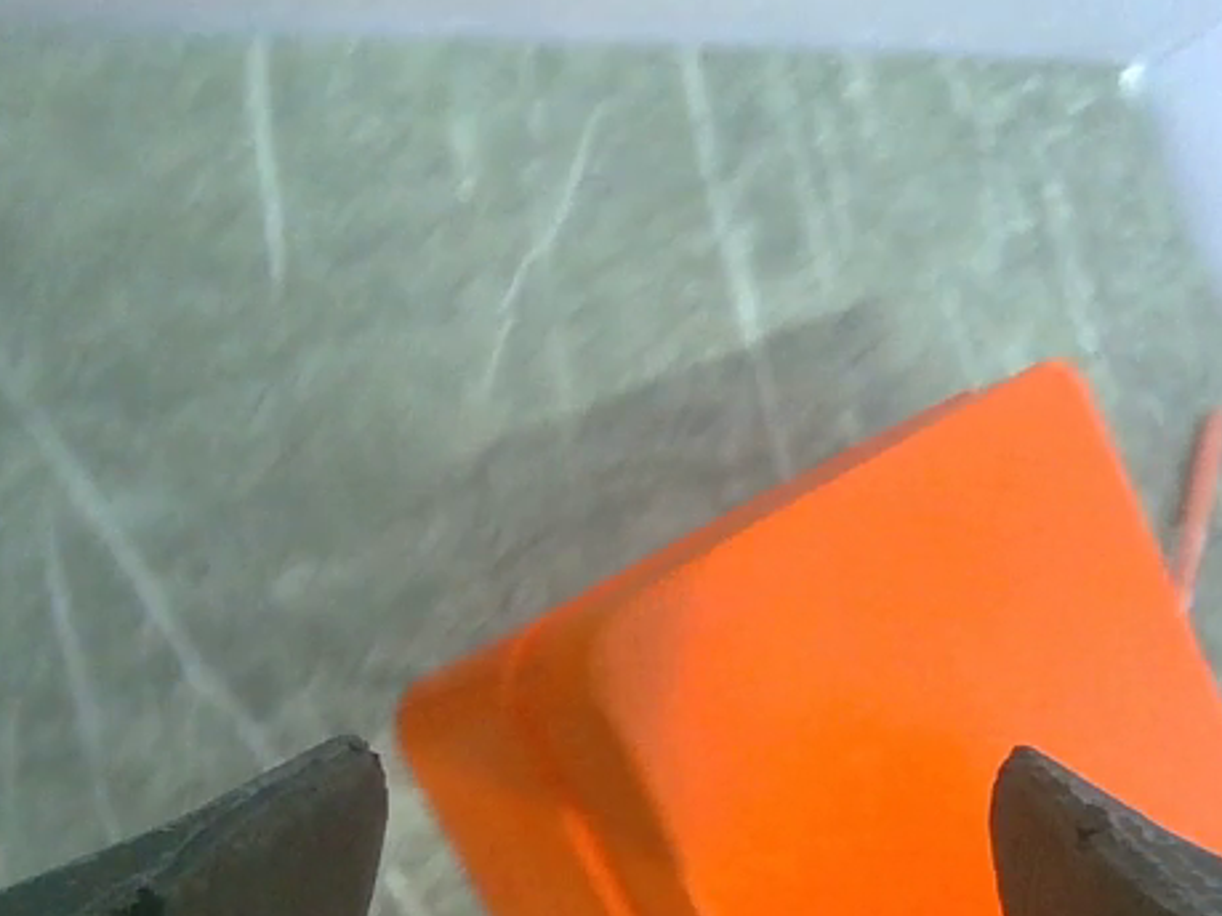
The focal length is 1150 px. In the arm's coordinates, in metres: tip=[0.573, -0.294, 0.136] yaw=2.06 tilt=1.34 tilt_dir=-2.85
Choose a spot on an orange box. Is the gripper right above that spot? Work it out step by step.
Orange box: pixel (704, 762)
Going straight down, the gripper lands at: (333, 873)
Gap right in the picture ≈ 0.036 m
Gap up in the picture ≈ 0.015 m
Picture right, in the arm's axes = (cos(yaw), sin(yaw)) = (cos(2.06), sin(2.06)) = (-0.470, 0.883)
Picture up, in the arm's axes = (-sin(yaw), cos(yaw)) = (-0.883, -0.470)
Move = gap right × picture right + gap up × picture up = 0.036 × (-0.470, 0.883) + 0.015 × (-0.883, -0.470) = (-0.030, 0.025) m
Goal = tip + move = (0.573, -0.294) + (-0.030, 0.025) = (0.543, -0.269) m
Length of the move = √((-0.030)² + 0.025²) = 0.039 m
Lined up (within 0.02 m)? 0.039 ≥ 0.02, so no
